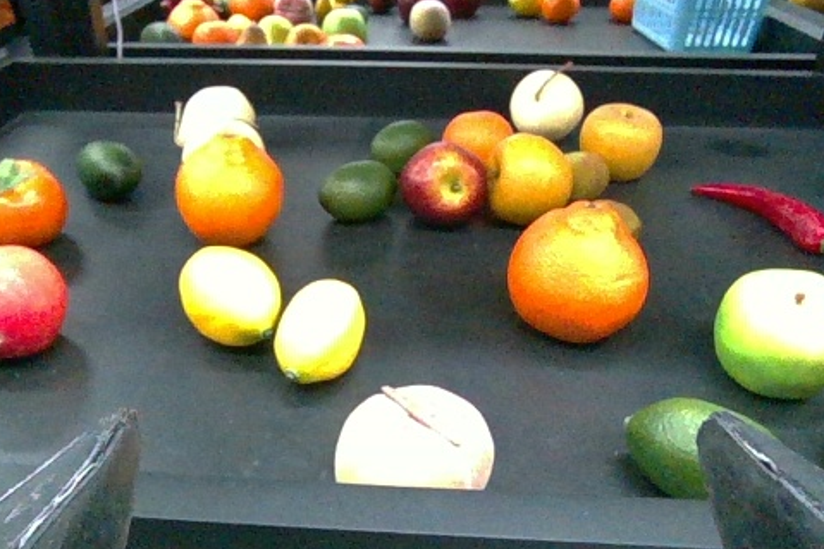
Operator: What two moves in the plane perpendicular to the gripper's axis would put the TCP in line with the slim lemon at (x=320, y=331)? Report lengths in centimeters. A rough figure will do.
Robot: In the end effector's frame, pointing the fingers straight at the slim lemon at (x=320, y=331) calls for a shift of 3 cm left and 19 cm down.
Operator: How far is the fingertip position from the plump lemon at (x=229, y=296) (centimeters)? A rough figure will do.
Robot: 39 cm, roughly.
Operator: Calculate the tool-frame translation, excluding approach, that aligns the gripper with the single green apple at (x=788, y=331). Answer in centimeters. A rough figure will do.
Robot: You'd move 26 cm right and 17 cm down.
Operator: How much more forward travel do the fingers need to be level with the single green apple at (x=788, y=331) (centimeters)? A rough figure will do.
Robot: About 27 cm along the axis.
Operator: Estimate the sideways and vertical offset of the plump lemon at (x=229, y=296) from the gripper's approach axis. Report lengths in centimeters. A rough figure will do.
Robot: It's 10 cm left and 18 cm down in the gripper's frame.
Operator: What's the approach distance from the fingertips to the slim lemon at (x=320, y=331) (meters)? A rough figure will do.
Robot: About 0.30 m along the axis.
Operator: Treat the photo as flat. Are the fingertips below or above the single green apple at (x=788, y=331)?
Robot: The fingertips appear below the single green apple at (x=788, y=331) in the photo.
